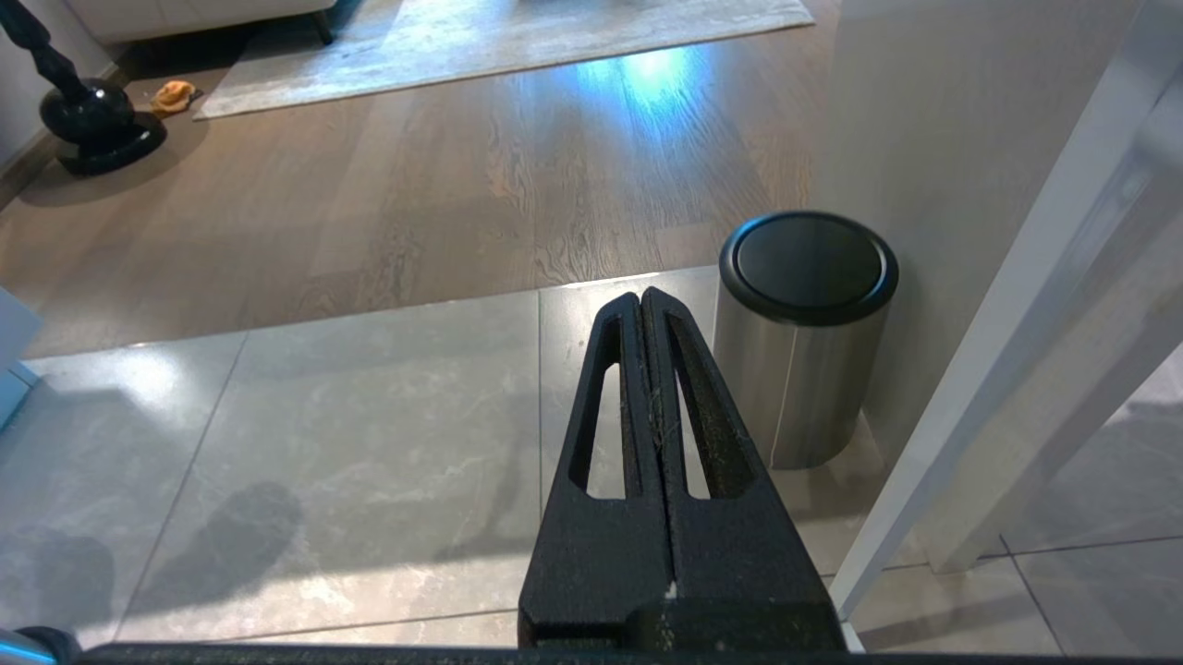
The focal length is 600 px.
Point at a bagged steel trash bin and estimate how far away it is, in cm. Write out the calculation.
Pixel: (807, 264)
Edges: (717, 316), (873, 361)
Apparent span = √((873 − 717)² + (361 − 316)²) = 162 px
Real span ≈ 20.3 cm
Distance from the camera = focal length × real span / apparent span = 600 × 20.3 / 162 = 75.2 cm
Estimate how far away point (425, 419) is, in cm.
101.0
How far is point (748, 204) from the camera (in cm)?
129.1
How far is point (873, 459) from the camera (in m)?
0.88
